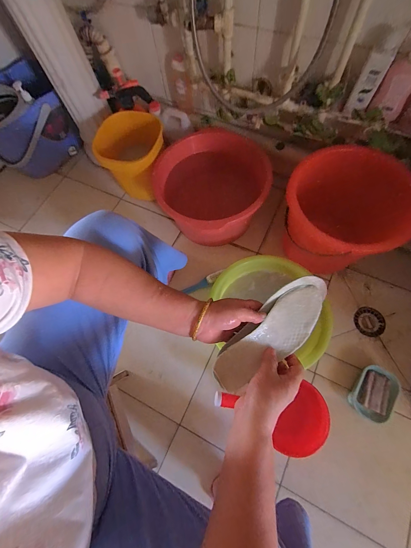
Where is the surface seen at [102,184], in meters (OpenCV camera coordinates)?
(-0.464, -0.404, 1.078)

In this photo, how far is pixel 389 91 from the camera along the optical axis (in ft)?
1.842

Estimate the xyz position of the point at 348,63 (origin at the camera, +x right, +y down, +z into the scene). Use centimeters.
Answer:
(32.9, -48.5, 55.1)

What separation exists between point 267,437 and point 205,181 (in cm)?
82.2

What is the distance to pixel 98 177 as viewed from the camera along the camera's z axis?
3.540 ft

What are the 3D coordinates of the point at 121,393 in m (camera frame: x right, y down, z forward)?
(-0.251, 0.356, 0.714)

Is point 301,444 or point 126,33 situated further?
point 126,33

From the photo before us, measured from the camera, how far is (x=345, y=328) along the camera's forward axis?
2.473 feet

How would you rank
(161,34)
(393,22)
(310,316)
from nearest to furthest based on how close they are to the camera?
1. (310,316)
2. (393,22)
3. (161,34)

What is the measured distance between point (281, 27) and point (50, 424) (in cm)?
88.4

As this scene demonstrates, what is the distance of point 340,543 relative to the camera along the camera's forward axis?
55.4cm

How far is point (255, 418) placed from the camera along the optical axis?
0.290m

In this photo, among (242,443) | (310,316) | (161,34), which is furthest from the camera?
(161,34)

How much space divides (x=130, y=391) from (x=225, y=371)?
0.493 m

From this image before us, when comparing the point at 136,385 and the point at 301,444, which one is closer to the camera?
the point at 301,444

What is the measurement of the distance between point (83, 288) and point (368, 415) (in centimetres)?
75.9

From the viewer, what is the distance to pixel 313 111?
63.9 centimetres

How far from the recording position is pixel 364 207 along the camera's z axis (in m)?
0.602

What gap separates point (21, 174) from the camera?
1.071 meters

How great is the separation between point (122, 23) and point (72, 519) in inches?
43.97

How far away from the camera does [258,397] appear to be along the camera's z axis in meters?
0.306

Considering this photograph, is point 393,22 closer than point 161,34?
Yes

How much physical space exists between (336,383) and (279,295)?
49.6cm
